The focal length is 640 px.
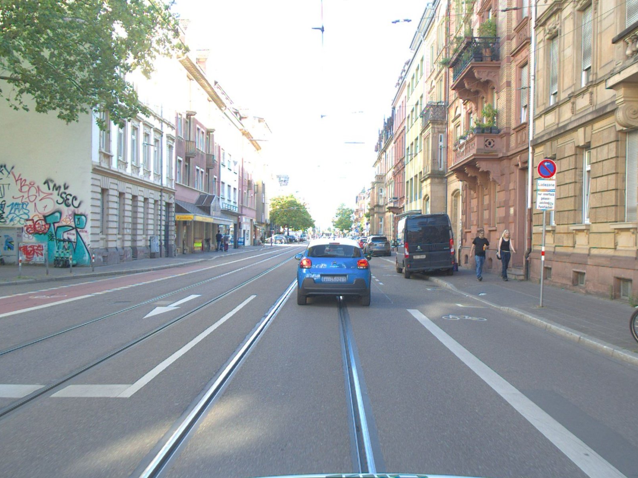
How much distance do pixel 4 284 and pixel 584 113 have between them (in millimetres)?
18695

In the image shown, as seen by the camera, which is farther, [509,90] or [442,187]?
[442,187]

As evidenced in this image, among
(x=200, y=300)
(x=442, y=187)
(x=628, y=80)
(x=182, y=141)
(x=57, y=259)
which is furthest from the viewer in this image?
(x=182, y=141)

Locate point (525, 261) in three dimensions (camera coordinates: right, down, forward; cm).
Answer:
(737, 77, 2273)

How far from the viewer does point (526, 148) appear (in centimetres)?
2270

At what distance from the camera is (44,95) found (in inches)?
957

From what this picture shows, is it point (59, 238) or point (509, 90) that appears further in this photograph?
point (59, 238)

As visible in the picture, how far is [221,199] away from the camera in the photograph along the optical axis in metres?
64.6

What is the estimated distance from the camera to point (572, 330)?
10735mm

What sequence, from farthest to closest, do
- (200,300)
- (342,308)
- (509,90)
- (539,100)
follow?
(509,90)
(539,100)
(200,300)
(342,308)

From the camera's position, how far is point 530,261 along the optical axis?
21967mm

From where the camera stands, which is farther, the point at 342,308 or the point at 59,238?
the point at 59,238

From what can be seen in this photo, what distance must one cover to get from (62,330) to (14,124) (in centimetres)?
2196

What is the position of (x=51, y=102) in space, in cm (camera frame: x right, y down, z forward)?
(-1043, -508, 2550)

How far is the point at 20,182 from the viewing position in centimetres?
2918

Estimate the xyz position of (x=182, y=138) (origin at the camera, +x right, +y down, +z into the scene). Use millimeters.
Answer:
(-9908, -6981, 47293)

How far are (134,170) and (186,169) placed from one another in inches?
577

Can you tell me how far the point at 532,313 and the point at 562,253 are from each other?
6785 mm

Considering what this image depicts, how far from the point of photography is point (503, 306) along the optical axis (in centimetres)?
1512

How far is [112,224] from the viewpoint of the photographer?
32197mm

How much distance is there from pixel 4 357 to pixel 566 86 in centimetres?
1683

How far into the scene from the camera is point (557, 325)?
11.5 m

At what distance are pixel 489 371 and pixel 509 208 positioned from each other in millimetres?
18491
